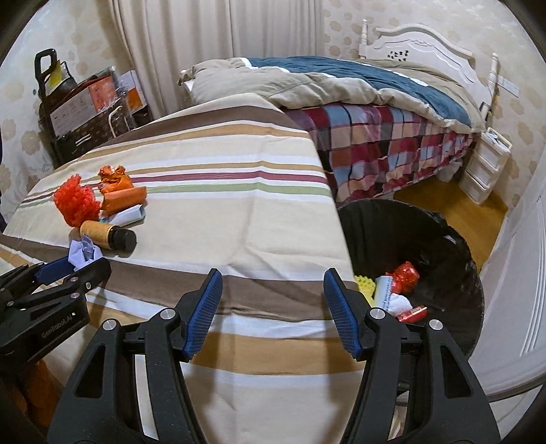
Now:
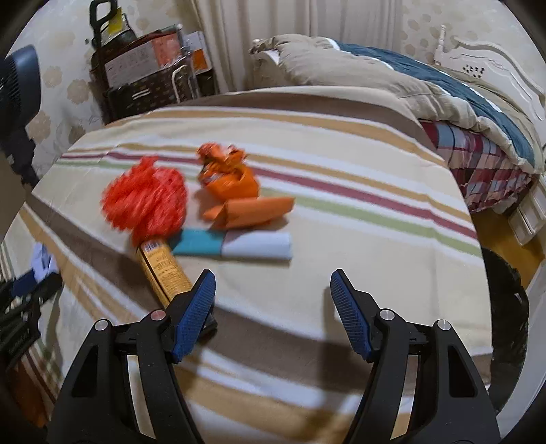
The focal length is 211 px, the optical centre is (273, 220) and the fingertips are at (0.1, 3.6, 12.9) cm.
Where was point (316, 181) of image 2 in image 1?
[178, 175]
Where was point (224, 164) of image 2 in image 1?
[111, 177]
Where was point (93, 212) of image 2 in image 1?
[46, 230]
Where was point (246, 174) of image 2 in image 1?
[123, 179]
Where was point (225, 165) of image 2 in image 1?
[112, 177]
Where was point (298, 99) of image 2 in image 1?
[180, 121]
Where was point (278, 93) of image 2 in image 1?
[166, 120]
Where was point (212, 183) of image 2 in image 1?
[103, 189]
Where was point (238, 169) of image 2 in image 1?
[120, 178]
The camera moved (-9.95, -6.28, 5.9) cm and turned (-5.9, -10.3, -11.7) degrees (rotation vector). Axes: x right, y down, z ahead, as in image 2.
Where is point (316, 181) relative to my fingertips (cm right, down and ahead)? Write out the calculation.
Match in image 1: (178, 175)
Lens distortion: too large to triangulate
Depth ≈ 17.8 cm
Right of the camera = (x − centre x) × depth / focal length = (316 − 273) × 17.8 / 211 = 3.6 cm
Down from the camera = (y − centre y) × depth / focal length = (181 − 220) × 17.8 / 211 = -3.3 cm
Offset = (right, down, depth) − fingertips = (3.6, -3.3, 17.8) − (0.1, 3.6, 12.9) = (3.5, -6.9, 4.9) cm
Between the fingers? no
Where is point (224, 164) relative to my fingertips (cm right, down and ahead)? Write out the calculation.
Match in image 1: (111, 177)
Lens distortion: too large to triangulate
Depth ≈ 15.1 cm
Right of the camera ≈ -3.7 cm
Down from the camera ≈ -4.2 cm
Offset = (right, down, depth) − fingertips = (-3.7, -4.2, 15.1) − (0.1, 3.6, 12.9) = (-3.8, -7.8, 2.2) cm
Between the fingers? no
